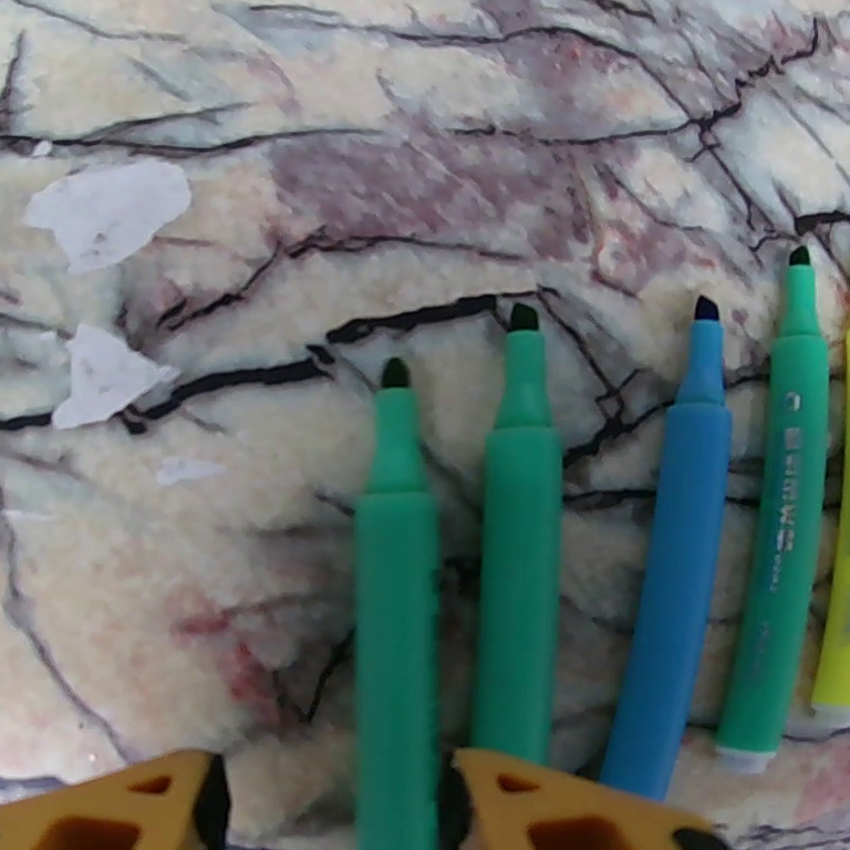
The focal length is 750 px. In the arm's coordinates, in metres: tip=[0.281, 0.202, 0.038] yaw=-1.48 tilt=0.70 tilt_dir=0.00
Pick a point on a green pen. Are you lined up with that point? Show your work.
Green pen: pixel (398, 583)
Where the gripper would land if it went straight down: (333, 668)
Error right in the image ≈ 0.011 m
Error up in the image ≈ 0.018 m
Image right, in the arm's axes = (cos(yaw), sin(yaw)) = (cos(-1.48), sin(-1.48)) = (0.091, -0.996)
Image up, in the arm's axes = (-sin(yaw), cos(yaw)) = (0.996, 0.091)
Move = error right · image right + error up · image up = 0.011 · (0.091, -0.996) + 0.018 · (0.996, 0.091) = (0.019, -0.009) m
New position = tip + move = (0.281, 0.202) + (0.019, -0.009) = (0.300, 0.193) m
Length of the move = √(0.019² + (-0.009)²) = 0.021 m
Lined up (within 0.02 m)? 0.021 ≥ 0.02, so no
